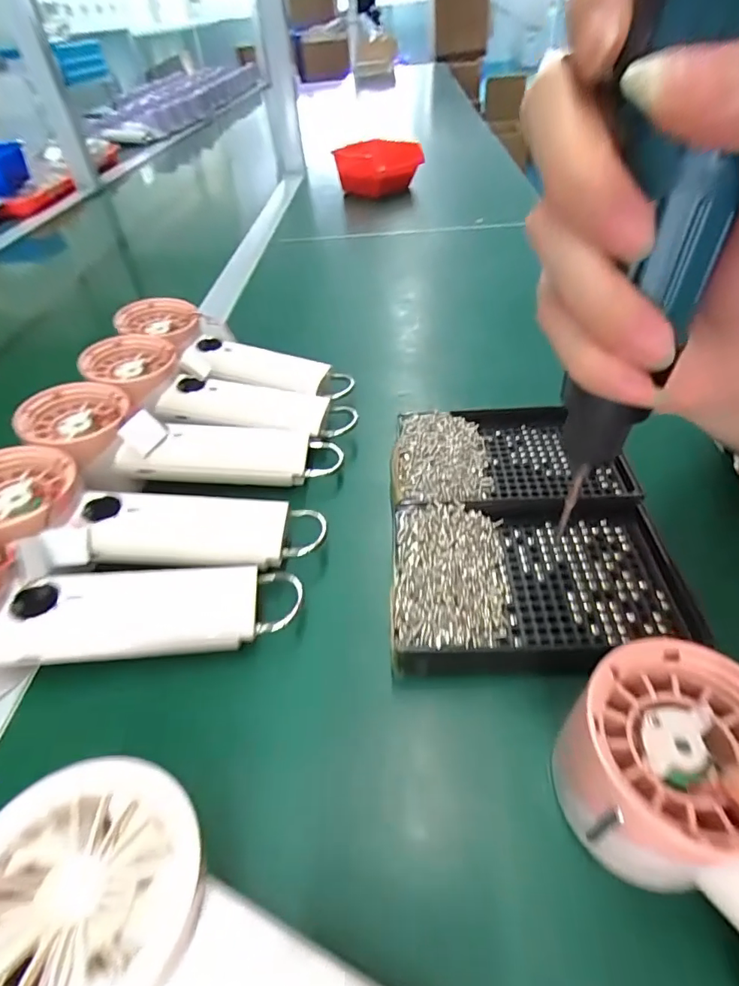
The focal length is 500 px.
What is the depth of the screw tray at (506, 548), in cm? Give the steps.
Opposite edges: (390, 632), (710, 632)
Physical size ≈ 17.6 cm
Apparent size = 710 − 390 = 320 px
Distance from the camera = focal length × physical size ÷ apparent size = 500 × 17.6 ÷ 320 = 27.5 cm
